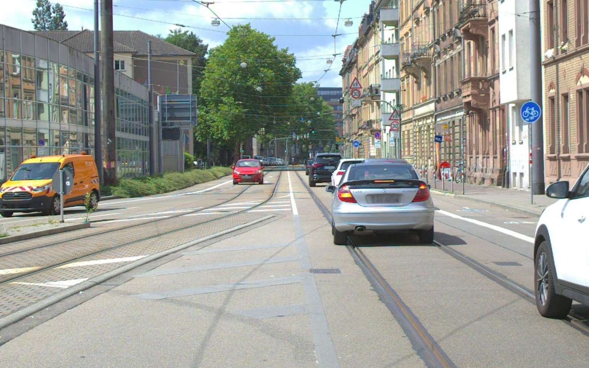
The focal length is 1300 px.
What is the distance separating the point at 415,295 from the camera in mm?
13932

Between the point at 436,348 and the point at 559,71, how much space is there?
36.9 m

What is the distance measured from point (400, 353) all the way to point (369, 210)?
1122 centimetres

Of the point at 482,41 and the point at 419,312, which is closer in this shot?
the point at 419,312

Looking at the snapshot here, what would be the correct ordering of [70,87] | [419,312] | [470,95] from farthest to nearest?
[470,95]
[70,87]
[419,312]

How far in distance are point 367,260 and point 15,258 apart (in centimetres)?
524

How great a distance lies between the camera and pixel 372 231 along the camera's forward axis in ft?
69.6

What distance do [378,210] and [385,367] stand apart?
11.8 meters

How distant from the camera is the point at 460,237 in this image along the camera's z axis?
76.2 feet

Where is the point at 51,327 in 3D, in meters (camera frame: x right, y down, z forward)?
(-2.12, 1.25, 11.37)

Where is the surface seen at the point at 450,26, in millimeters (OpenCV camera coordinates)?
(9399, -9437, 78461)

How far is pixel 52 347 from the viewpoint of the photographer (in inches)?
400

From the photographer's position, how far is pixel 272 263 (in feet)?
59.4

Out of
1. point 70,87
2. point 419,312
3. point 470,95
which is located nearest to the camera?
point 419,312

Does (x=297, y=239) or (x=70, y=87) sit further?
(x=70, y=87)

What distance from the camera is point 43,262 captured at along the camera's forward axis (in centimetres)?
1833

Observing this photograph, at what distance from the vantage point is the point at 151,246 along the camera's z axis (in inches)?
852

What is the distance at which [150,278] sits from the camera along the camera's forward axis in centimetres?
1581

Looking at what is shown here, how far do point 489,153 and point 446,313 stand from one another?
5101 centimetres

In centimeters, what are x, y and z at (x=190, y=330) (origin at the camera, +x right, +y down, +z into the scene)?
(-89, 125, 1109)

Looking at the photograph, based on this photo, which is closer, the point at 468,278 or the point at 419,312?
the point at 419,312

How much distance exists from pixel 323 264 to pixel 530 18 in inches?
1262

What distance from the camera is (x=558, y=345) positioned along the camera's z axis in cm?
1038
